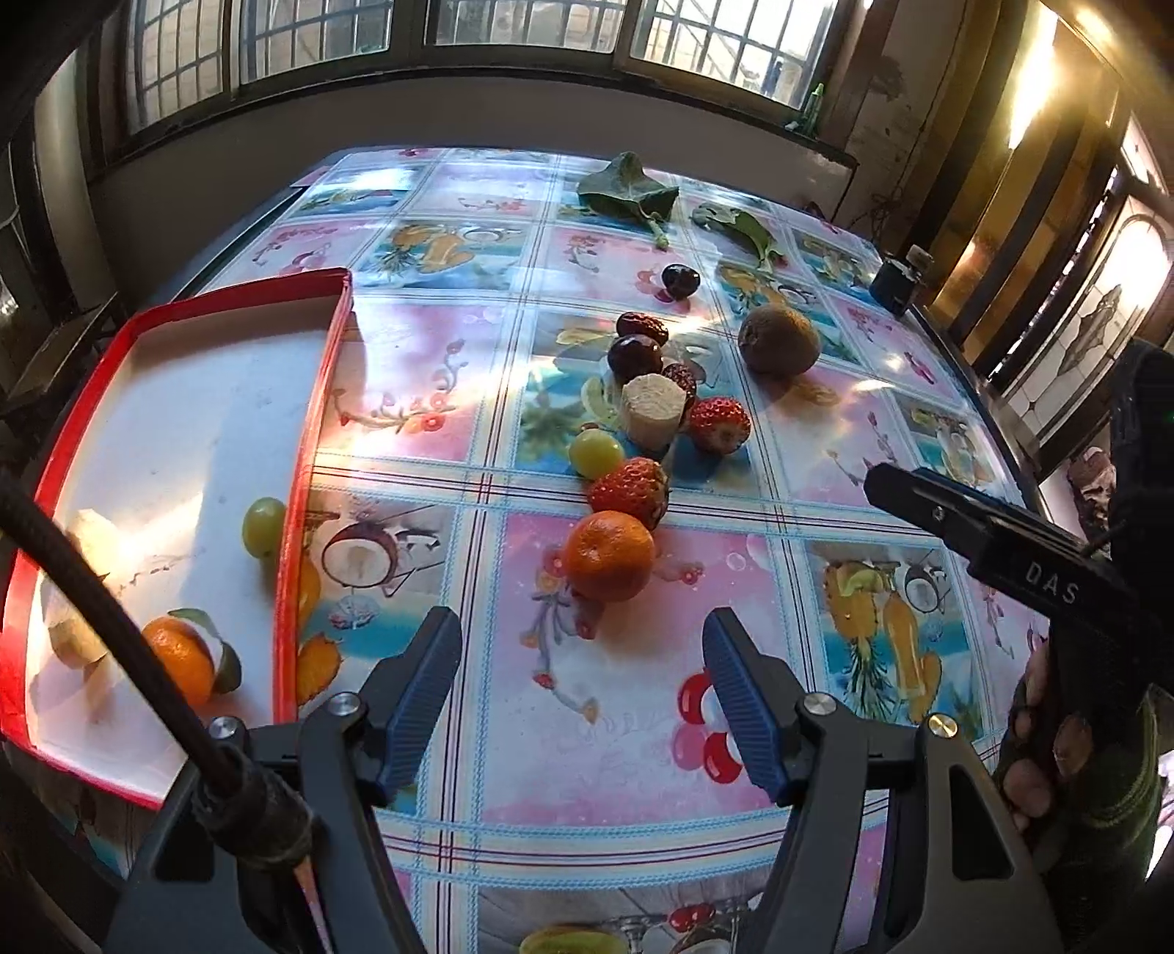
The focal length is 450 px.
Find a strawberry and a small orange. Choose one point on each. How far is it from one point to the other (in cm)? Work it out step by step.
Strawberry: pixel (633, 488), depth ~ 17.0 cm
Small orange: pixel (609, 551), depth ~ 15.4 cm
Gap in the image plane ~ 2.4 cm
Depth gap = 17.0 - 15.4 = 1.6 cm
Straight-line distance = sqrt(gap in the image plane**2 + depth gap**2) = sqrt(2.4**2 + 1.6**2) = 2.9 cm
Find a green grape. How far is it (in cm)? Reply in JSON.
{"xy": [263, 525], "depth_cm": 14.0}
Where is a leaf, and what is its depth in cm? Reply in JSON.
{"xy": [617, 190], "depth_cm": 40.9}
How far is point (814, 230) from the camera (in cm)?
46.4
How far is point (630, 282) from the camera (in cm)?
30.6
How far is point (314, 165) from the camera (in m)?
0.431
